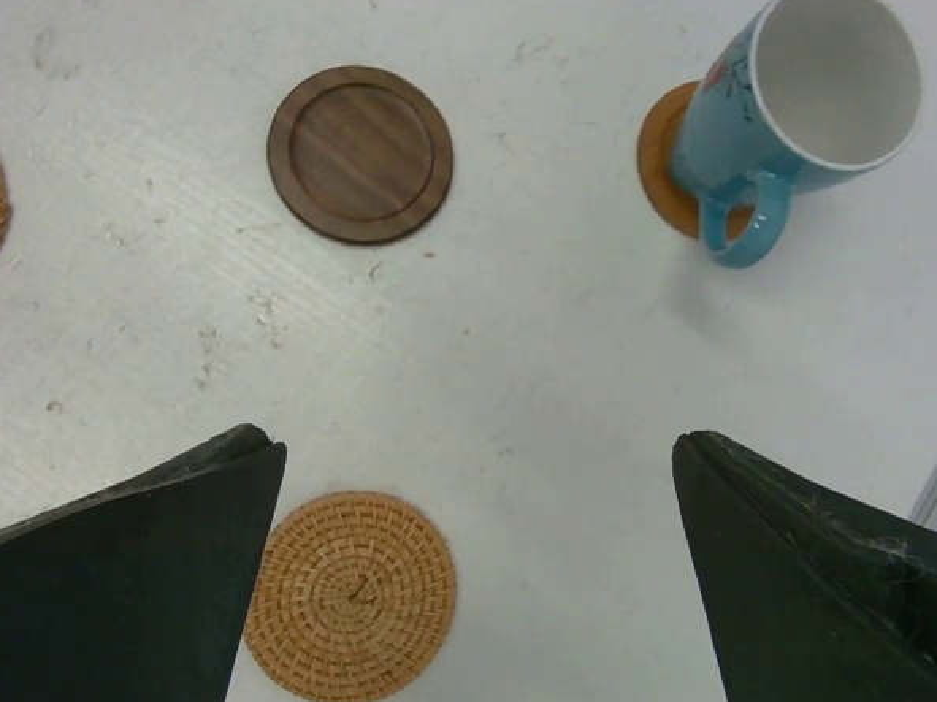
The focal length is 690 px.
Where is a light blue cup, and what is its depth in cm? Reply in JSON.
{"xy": [807, 97], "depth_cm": 33.2}
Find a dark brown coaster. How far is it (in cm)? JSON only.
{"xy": [360, 140], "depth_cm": 33.7}
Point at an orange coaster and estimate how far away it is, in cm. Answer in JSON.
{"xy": [673, 203], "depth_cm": 37.4}
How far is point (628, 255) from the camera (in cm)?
37.0
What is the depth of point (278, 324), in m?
0.327
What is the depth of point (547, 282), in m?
0.358
